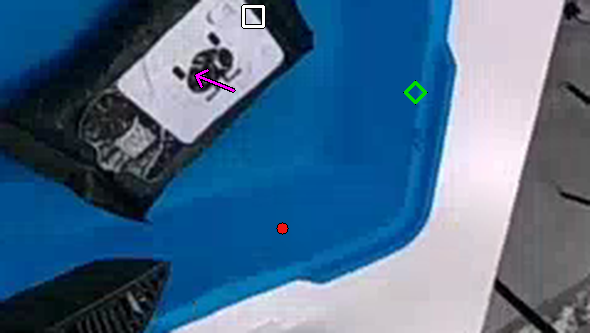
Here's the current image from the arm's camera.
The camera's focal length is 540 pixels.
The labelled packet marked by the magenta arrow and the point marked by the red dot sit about 110 mm from each other.
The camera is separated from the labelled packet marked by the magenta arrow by 241 mm.
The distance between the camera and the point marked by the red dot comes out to 312 mm.
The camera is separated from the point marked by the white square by 242 mm.
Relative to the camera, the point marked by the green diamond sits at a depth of 274 mm.
